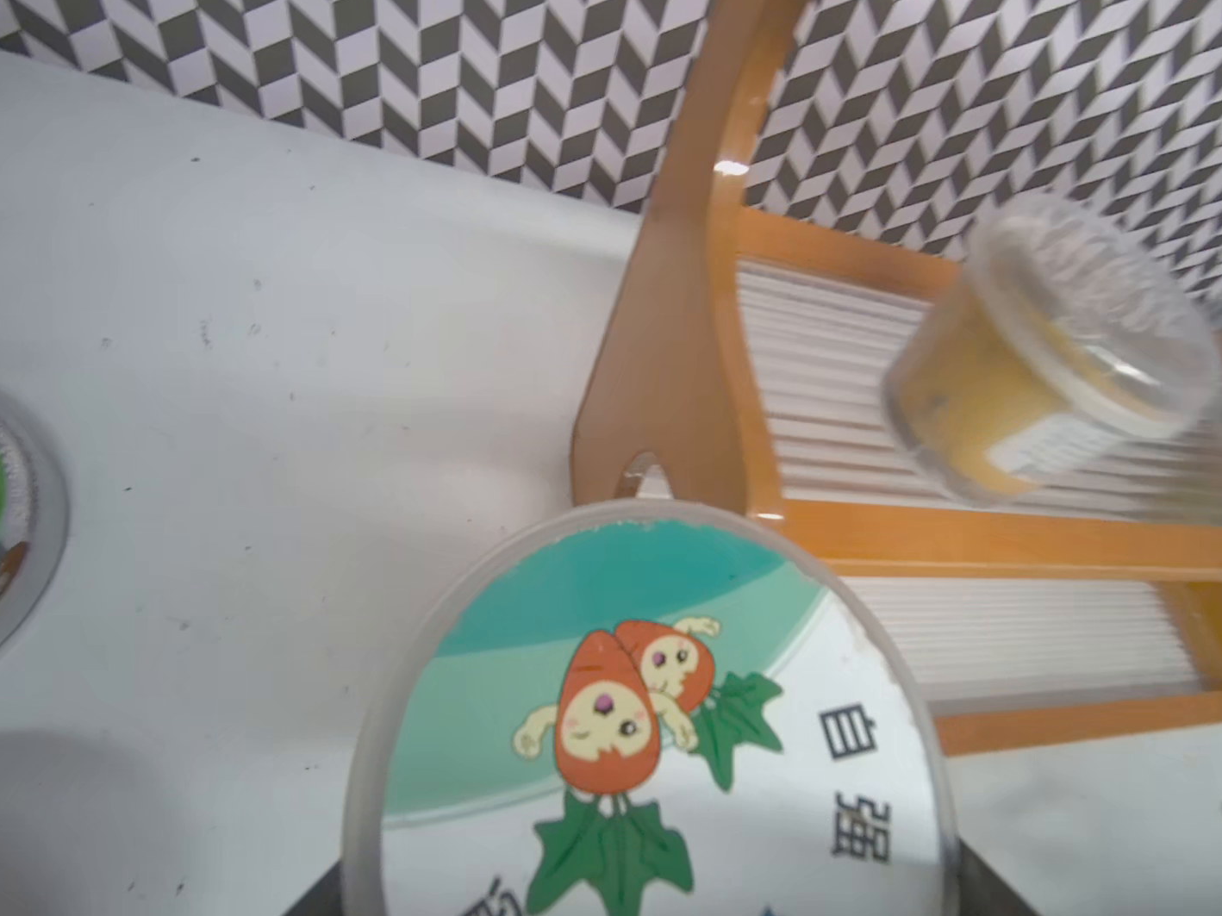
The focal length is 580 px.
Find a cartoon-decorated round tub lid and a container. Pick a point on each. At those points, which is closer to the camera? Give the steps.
Cartoon-decorated round tub lid: at (700, 645), depth ≈ 7.7 cm
Container: at (1062, 358), depth ≈ 15.1 cm
Comparison: 7.7 < 15.1
Closer to the camera: cartoon-decorated round tub lid
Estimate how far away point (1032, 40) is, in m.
0.42
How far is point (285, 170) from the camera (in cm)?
39.1
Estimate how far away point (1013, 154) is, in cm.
49.2
